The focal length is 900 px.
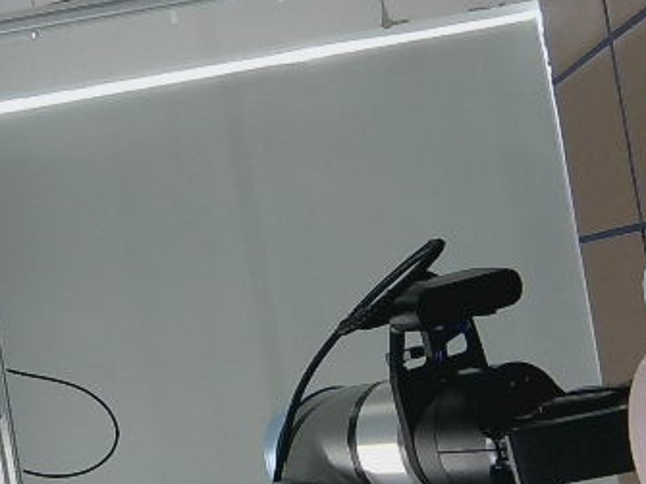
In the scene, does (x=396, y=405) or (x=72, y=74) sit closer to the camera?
(x=396, y=405)

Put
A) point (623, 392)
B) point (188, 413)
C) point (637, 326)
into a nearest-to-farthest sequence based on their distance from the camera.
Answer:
point (623, 392), point (637, 326), point (188, 413)

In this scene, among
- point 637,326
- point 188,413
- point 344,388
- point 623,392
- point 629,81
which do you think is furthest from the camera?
point 188,413

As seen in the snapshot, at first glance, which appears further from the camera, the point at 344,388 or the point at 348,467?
the point at 344,388

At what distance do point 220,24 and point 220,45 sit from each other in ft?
0.202

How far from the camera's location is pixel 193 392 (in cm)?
237.3

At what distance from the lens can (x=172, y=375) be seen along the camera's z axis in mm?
2373

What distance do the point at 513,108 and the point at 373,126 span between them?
1.214 feet

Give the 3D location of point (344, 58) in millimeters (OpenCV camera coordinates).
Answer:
(54, -482, 2409)

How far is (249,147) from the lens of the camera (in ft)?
7.851

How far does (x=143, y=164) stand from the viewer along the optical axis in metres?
2.382

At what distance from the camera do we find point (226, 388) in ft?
7.802

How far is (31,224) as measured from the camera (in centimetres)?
237.5

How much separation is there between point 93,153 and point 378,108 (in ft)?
2.521

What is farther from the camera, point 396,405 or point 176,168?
point 176,168

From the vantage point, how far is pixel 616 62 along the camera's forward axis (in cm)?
116.3

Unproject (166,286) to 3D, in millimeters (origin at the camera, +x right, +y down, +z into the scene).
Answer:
(-418, 118, 2375)

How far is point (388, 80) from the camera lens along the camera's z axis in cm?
241.2

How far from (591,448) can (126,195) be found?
2.049m

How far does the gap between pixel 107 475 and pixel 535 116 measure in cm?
148.3

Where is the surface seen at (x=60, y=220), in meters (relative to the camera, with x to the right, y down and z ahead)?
(-0.706, -0.058, 2.374)

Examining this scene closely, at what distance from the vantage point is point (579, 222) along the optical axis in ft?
4.519

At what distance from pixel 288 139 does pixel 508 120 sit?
1.892 feet
